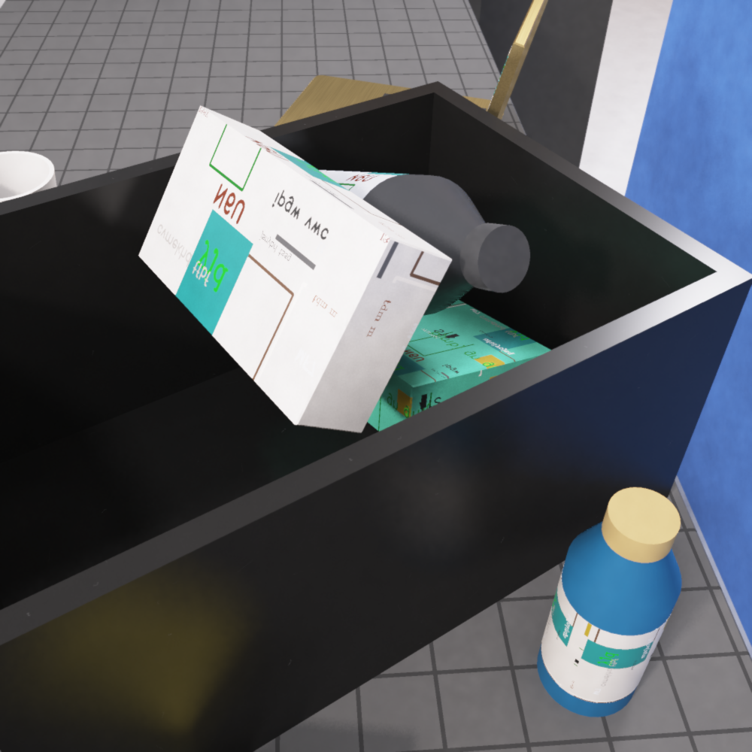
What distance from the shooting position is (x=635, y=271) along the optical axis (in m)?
0.47

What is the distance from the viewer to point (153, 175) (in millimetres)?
485

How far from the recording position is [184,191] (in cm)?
46.0

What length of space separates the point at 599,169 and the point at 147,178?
1.74 metres

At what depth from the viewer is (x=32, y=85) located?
37.26 inches

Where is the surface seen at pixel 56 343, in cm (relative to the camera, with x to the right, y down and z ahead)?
(-19.1, -2.0, 51.4)

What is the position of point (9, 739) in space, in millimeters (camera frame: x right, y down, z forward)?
(-128, 127, 301)

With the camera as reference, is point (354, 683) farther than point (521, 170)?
No

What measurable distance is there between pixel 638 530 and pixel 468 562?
0.328ft

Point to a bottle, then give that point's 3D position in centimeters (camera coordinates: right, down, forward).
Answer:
(611, 604), at (10.2, 9.9, 37.1)

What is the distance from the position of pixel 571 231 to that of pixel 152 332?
0.27 m

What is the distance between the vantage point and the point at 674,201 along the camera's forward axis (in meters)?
1.32

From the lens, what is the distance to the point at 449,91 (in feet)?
1.86

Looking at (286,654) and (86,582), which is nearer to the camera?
(86,582)

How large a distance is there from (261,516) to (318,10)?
0.97m

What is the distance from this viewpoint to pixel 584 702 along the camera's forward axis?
1.392 ft

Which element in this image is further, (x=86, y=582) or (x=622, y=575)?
(x=622, y=575)

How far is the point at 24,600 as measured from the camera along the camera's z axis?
28.2cm
